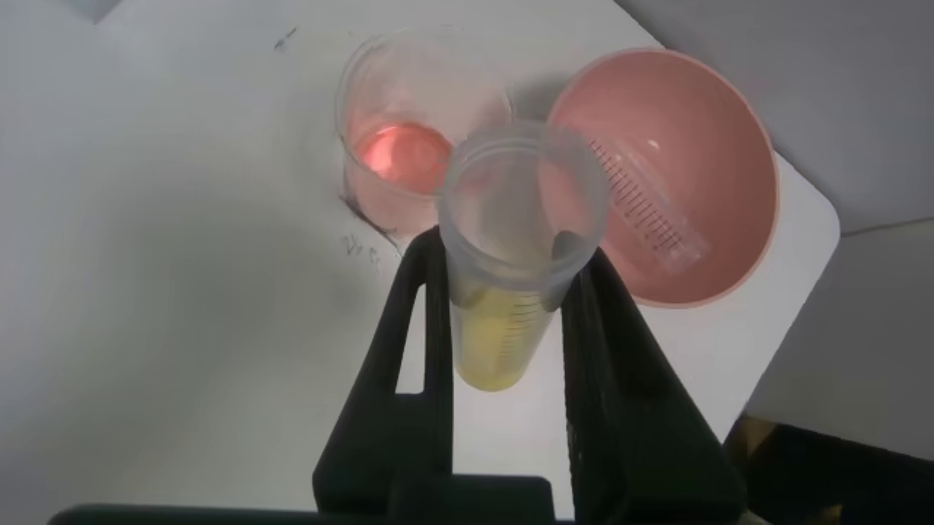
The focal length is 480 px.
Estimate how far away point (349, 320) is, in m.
0.29
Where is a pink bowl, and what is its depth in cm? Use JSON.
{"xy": [647, 101], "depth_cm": 30.1}
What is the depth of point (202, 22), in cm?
29.3
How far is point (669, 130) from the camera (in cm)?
31.0
